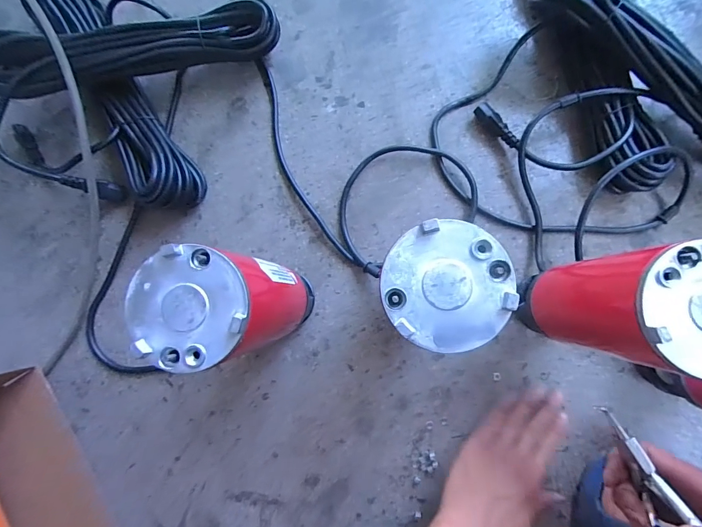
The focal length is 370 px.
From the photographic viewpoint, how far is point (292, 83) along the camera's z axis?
484 mm

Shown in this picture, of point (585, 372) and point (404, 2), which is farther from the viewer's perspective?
point (404, 2)

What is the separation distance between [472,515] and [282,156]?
0.45m

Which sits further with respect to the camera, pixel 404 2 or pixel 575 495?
pixel 404 2

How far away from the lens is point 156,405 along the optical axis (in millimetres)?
460

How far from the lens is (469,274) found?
208 millimetres

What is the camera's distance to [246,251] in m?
0.47

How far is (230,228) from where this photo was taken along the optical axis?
47.1 cm

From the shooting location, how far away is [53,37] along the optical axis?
0.42 meters

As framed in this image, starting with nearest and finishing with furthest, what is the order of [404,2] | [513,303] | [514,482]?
[513,303] < [514,482] < [404,2]

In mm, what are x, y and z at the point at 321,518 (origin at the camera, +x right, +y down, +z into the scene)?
(-33, 292, 434)

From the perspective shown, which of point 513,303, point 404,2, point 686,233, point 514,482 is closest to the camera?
point 513,303

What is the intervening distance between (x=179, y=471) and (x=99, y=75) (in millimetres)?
478

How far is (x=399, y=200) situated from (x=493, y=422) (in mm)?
274

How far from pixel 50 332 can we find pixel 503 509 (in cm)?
56.0

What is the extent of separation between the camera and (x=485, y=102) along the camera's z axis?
0.45m

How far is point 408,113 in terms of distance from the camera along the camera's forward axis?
0.46 metres

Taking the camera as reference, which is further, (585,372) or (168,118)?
(168,118)

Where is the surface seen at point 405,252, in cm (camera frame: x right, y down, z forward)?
(3.2, -0.6, 21.3)

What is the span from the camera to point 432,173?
0.45 m

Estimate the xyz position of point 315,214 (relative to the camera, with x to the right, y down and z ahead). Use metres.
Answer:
(-0.044, -0.062, 0.459)

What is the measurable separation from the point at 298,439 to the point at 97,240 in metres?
0.35

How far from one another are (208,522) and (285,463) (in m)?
0.11
